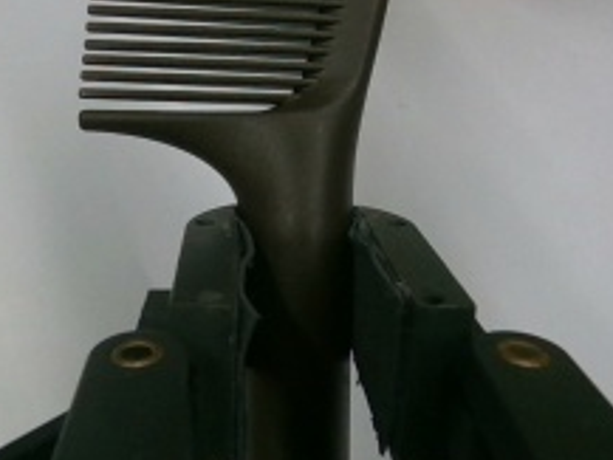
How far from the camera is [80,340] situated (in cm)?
16.5

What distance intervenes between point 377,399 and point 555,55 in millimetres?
175

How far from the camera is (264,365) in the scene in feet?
0.310

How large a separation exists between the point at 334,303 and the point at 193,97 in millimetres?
39

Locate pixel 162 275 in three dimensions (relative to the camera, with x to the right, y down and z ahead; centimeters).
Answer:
(-4.2, 1.3, 17.4)

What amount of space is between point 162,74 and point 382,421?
6.0cm

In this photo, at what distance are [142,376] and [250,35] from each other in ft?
0.184

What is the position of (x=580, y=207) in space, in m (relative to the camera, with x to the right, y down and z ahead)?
(0.084, -0.007, 0.198)

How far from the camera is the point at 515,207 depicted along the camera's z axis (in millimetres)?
196

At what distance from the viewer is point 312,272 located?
3.75 inches

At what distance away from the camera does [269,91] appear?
0.096 meters

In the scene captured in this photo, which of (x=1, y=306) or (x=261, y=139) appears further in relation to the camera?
(x=1, y=306)

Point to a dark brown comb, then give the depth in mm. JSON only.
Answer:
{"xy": [298, 97], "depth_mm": 96}

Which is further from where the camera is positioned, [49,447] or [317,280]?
[317,280]

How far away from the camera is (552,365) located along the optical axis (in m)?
0.071

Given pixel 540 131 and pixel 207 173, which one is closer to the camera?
pixel 207 173

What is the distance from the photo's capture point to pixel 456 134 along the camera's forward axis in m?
0.203

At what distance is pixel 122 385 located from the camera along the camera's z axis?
63mm
